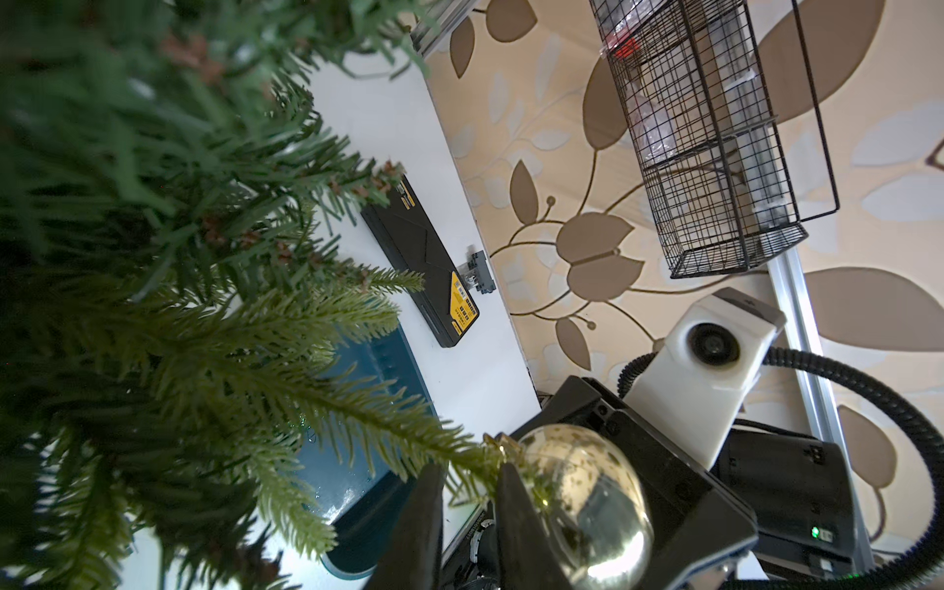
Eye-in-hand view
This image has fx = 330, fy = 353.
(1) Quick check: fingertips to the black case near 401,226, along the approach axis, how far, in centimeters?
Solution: Approx. 39.7cm.
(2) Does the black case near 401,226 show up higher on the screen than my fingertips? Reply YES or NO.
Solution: YES.
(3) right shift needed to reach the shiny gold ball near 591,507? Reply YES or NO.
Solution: YES.
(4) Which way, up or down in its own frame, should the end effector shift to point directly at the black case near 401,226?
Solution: Down.
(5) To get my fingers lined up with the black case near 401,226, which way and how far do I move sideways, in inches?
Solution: Left: 3.9in.
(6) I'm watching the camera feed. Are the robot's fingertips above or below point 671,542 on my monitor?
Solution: Above.
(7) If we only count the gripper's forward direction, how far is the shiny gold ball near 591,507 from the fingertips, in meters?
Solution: Approx. 0.008m.
